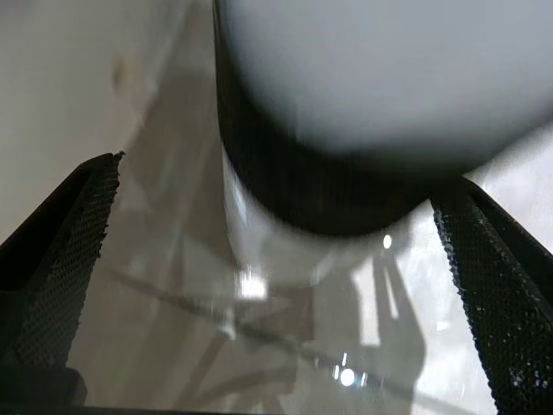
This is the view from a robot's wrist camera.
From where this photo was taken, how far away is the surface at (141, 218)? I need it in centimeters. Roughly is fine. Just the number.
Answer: 22
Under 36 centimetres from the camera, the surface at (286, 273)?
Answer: yes
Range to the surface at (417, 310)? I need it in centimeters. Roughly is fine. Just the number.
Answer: 23
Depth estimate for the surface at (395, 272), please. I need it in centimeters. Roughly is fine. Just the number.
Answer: 24
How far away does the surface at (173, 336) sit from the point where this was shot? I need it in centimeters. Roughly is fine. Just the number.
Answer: 21
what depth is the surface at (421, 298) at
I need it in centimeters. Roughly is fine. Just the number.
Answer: 24
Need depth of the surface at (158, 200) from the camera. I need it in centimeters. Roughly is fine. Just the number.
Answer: 23
